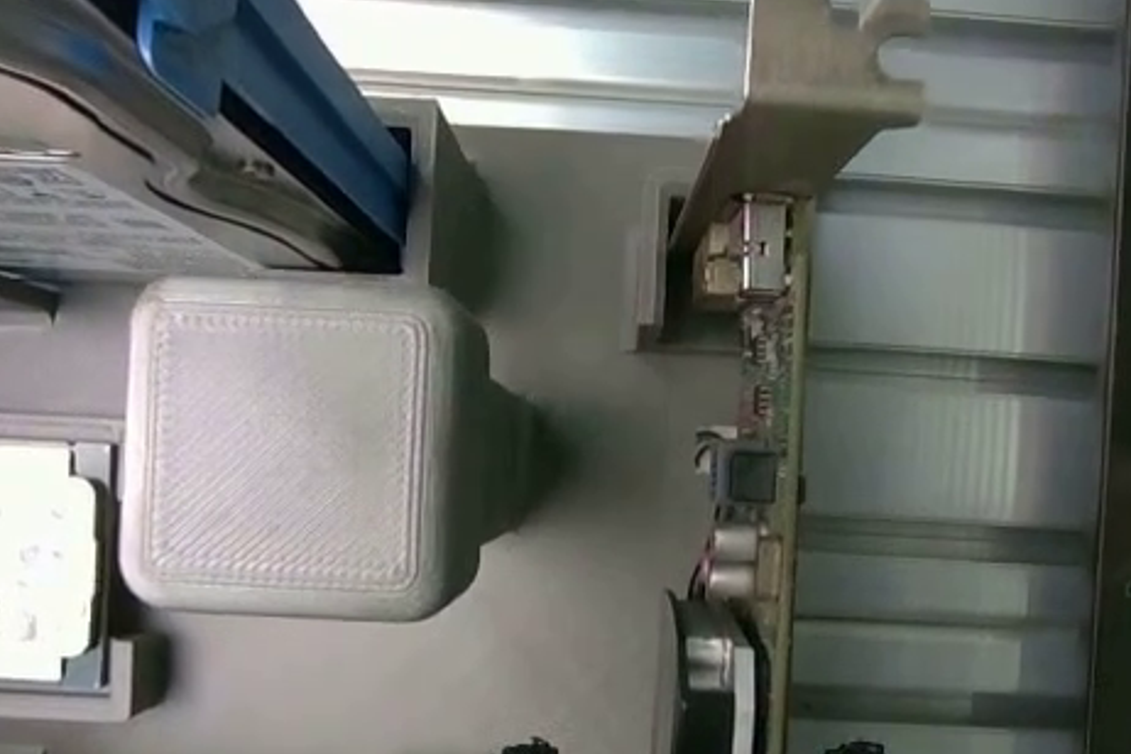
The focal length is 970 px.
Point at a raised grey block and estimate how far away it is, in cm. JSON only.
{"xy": [304, 444], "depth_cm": 7.8}
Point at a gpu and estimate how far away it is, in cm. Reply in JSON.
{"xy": [755, 490], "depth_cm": 15.0}
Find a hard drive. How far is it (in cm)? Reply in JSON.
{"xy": [20, 150], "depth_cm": 11.6}
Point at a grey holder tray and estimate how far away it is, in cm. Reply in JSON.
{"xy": [583, 542], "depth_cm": 22.1}
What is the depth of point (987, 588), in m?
0.228
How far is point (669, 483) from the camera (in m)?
0.221
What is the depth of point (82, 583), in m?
0.202
